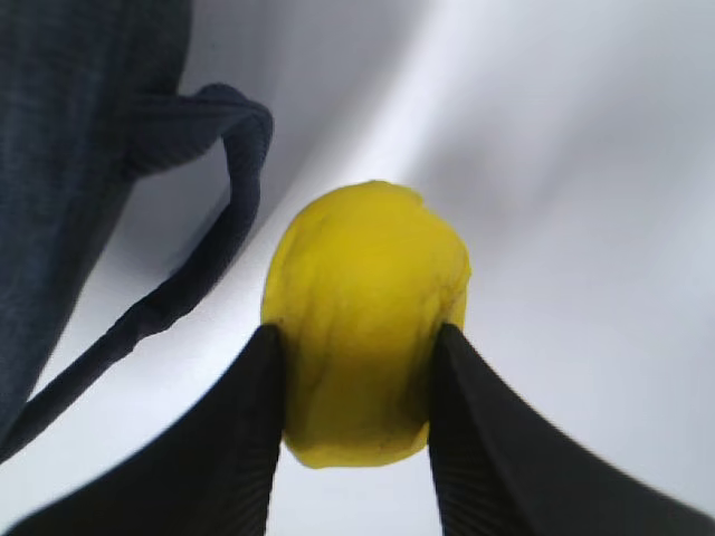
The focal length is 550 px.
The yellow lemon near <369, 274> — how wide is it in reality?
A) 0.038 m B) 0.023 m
A
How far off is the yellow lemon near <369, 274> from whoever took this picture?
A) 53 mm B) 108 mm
B
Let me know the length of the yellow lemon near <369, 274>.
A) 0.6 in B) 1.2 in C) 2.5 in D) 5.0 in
C
